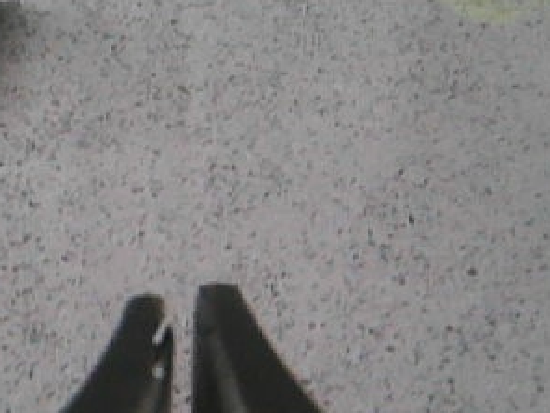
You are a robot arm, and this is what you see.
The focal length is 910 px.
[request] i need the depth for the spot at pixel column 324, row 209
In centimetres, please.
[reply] The camera sees the spot at pixel column 324, row 209 at a depth of 33.3 centimetres.
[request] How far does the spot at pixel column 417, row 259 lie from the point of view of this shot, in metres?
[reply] The estimated depth of the spot at pixel column 417, row 259 from the camera is 0.325 metres.
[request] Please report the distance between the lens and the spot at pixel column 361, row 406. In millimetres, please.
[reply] In this image, the depth of the spot at pixel column 361, row 406 is roughly 292 millimetres.
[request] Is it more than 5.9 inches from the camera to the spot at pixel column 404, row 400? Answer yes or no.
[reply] yes
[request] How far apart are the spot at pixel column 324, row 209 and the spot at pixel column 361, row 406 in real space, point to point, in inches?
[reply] The distance of the spot at pixel column 324, row 209 from the spot at pixel column 361, row 406 is about 2.9 inches.
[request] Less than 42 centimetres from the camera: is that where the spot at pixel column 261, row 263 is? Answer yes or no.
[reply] yes
